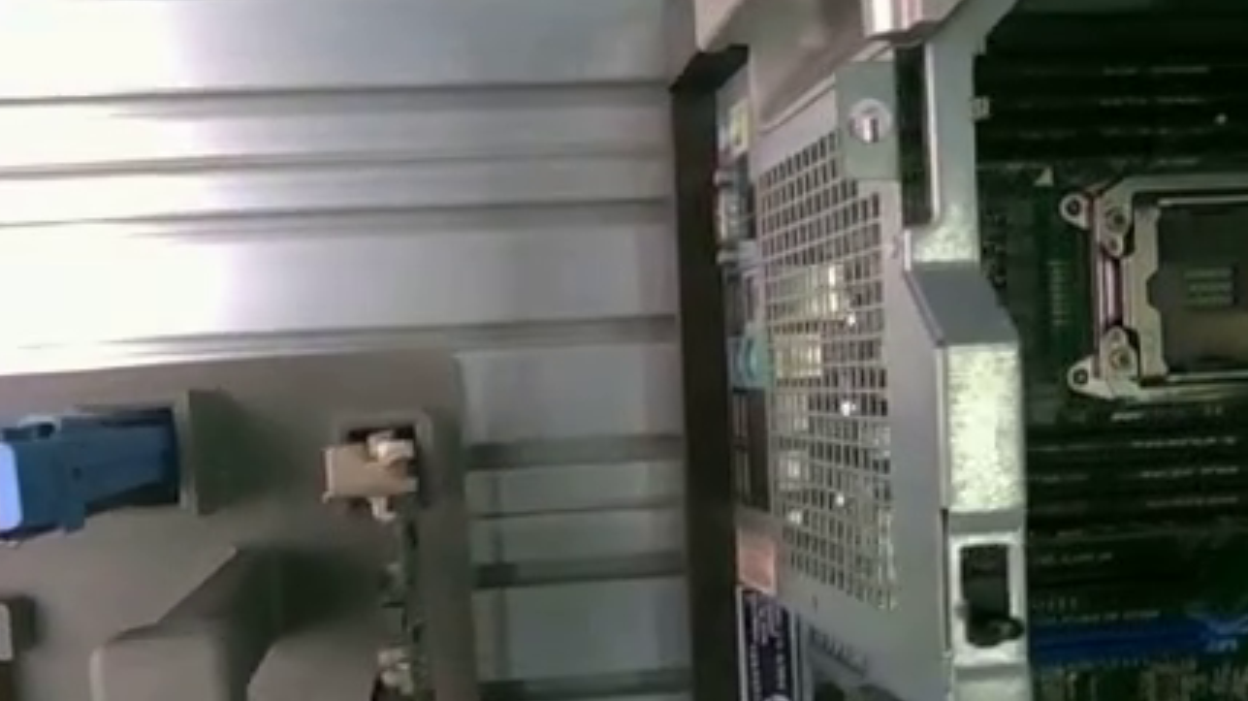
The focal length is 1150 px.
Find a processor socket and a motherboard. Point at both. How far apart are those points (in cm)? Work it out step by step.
Processor socket: pixel (1211, 266), depth ≈ 38.0 cm
Motherboard: pixel (1223, 199), depth ≈ 37.7 cm
Gap across the image ≈ 2.2 cm
Depth gap = 38.0 - 37.7 = 0.3 cm
Distance = √(gap across the image² + depth gap²) = √(2.2² + 0.3²) = 2.2 cm
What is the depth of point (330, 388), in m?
0.373
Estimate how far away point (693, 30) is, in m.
0.337
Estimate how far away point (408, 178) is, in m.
0.379
